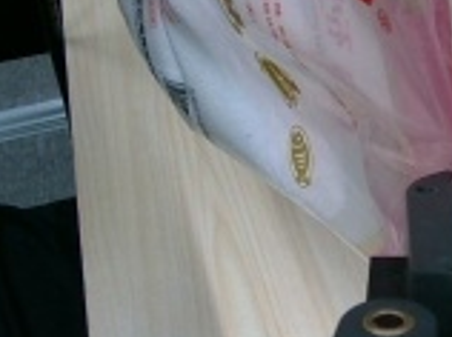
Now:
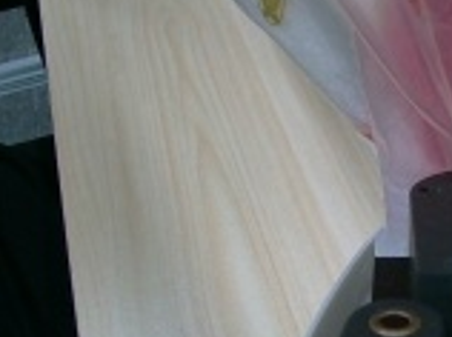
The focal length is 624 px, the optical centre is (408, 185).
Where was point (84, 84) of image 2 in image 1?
[108, 159]
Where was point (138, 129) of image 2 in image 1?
[158, 206]
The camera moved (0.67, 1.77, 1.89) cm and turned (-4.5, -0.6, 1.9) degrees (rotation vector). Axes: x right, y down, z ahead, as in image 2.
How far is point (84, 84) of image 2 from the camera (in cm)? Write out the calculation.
In image 1: (108, 159)
Lens distortion: small
Without the rotation = (108, 159) rotated by (4.5, 0.6, -1.9) degrees = (113, 120)
Parallax in y = 120 - 84 = 36 px
Pixels from centre = 120 - 185 = -65 px
Depth = (focal length · move down - pixels from centre · move ahead) / parallax = (624 · 1.77 - (-65) · 1.89) / 36 = (1104.48 - (-122.85)) / 36 = 1227.33 / 36 = 34.1 cm
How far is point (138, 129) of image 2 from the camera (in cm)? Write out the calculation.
In image 1: (158, 206)
Lens distortion: small
Without the rotation = (158, 206) rotated by (4.5, 0.6, -1.9) degrees = (166, 165)
Parallax in y = 165 - 129 = 36 px
Pixels from centre = 165 - 185 = -20 px
Depth = (focal length · move down - pixels from centre · move ahead) / parallax = (624 · 1.77 - (-20) · 1.89) / 36 = (1104.48 - (-37.8)) / 36 = 1142.28 / 36 = 31.7 cm
